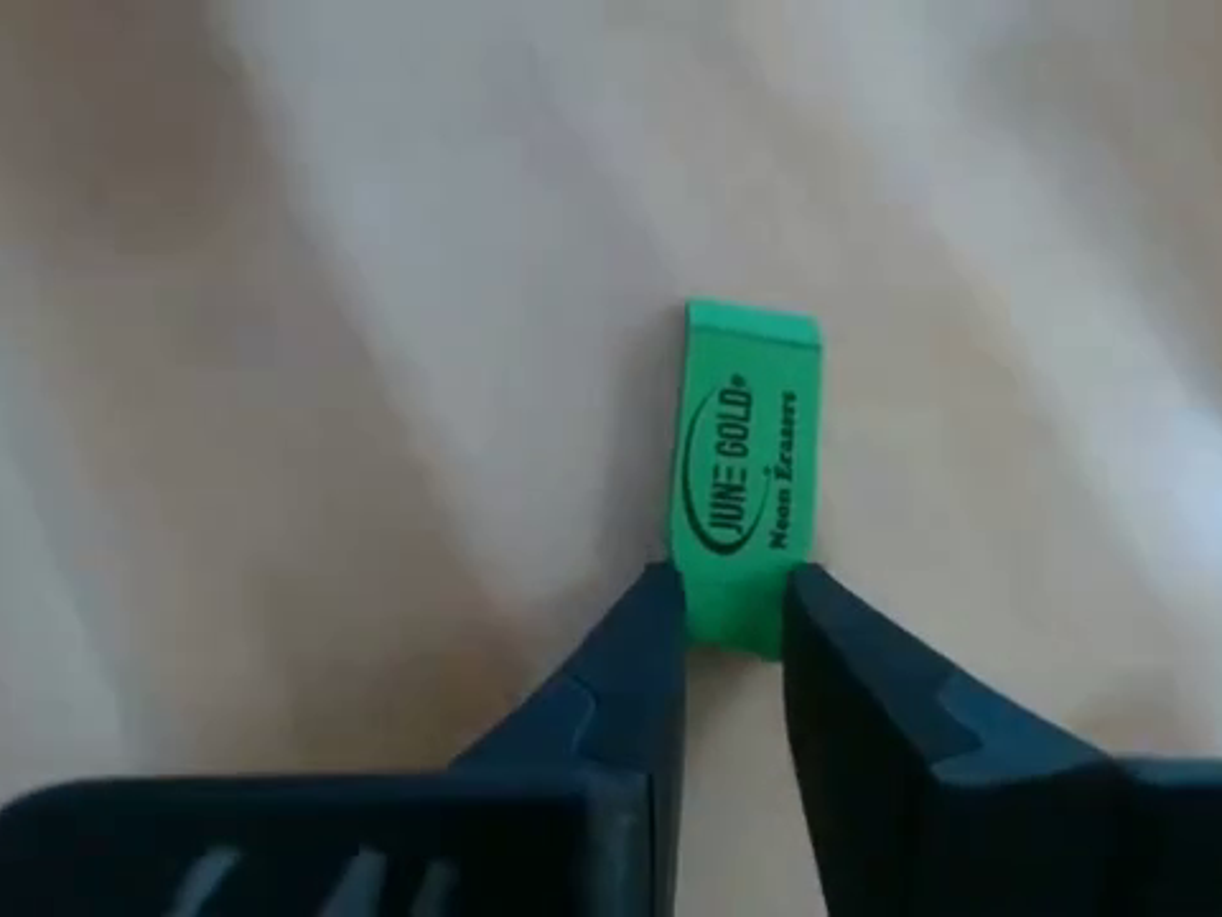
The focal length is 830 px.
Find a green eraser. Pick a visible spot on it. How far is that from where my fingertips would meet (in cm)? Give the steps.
Where the fingertips would meet: at (739, 599), depth ≈ 10.9 cm
Green eraser: at (749, 472), depth ≈ 11.0 cm
Ahead = object depth - fingertip depth = 11.0 - 10.9 = 0.1 cm
Right of the fingertips ≈ 0.1 cm
Down from the fingertips ≈ -1.7 cm
Straight-line distance = √(ahead² + right² + down²) = √(0.1² + 0.1² + (-1.7)²) = 1.7 cm
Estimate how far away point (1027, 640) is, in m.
0.118
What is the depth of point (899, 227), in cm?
13.0
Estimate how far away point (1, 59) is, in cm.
11.3
